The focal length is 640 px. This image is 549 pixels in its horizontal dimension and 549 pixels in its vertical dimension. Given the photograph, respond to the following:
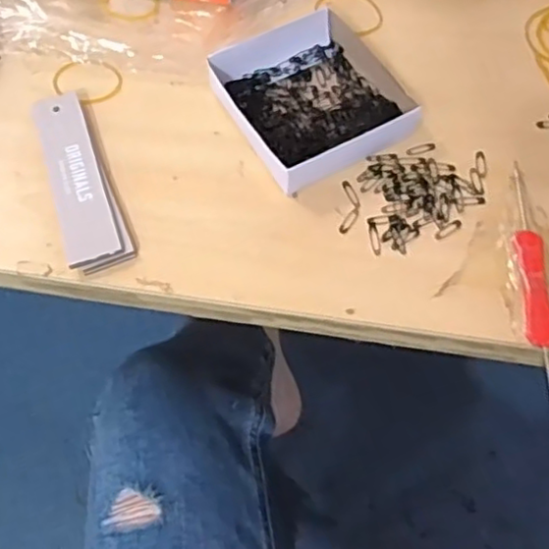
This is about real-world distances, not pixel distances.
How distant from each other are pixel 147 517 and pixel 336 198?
233mm

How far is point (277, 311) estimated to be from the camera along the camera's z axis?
36.5cm

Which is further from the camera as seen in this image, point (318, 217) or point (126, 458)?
point (126, 458)

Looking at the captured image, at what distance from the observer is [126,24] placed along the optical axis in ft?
1.452

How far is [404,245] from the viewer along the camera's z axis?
1.255ft

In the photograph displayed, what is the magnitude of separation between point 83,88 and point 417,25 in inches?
9.67

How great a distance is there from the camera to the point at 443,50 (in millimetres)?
446

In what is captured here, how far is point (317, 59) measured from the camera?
0.434m

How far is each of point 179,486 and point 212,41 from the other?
0.303 metres

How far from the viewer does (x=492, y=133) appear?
41.7 centimetres

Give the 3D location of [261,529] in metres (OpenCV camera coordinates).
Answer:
(-0.012, 0.165, 0.465)

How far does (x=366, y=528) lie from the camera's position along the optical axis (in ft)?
3.246

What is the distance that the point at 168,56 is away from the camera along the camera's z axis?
0.435 metres

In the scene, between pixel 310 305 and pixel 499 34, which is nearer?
pixel 310 305

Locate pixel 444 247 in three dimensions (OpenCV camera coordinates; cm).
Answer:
(9.6, -1.8, 38.3)

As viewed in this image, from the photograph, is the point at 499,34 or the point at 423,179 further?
the point at 499,34

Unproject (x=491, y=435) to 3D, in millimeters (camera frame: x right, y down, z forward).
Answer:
(318, 229, 1061)

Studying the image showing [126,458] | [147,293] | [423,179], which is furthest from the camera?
[126,458]

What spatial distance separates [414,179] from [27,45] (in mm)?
288

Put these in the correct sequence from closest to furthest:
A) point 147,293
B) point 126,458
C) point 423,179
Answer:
point 147,293 → point 423,179 → point 126,458

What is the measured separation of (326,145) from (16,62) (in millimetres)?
231

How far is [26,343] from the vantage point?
1.065m

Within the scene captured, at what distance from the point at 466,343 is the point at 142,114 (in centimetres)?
24.1
